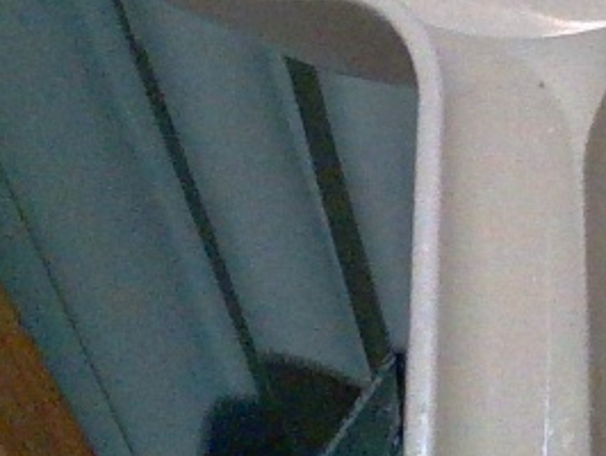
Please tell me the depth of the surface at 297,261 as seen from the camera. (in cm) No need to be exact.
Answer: 89 centimeters
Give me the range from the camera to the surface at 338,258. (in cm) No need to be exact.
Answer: 93 centimeters
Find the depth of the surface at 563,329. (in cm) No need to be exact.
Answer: 9 centimeters
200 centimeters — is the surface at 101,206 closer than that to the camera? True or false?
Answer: true
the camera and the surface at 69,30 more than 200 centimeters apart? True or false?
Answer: false
